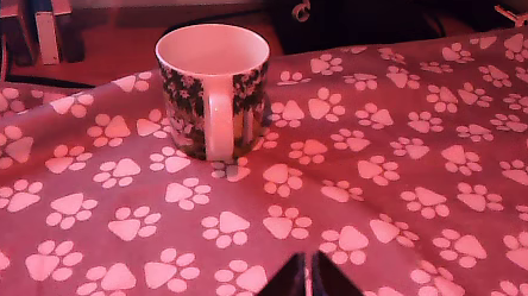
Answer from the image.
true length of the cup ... 0.106 m
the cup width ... 0.071 m
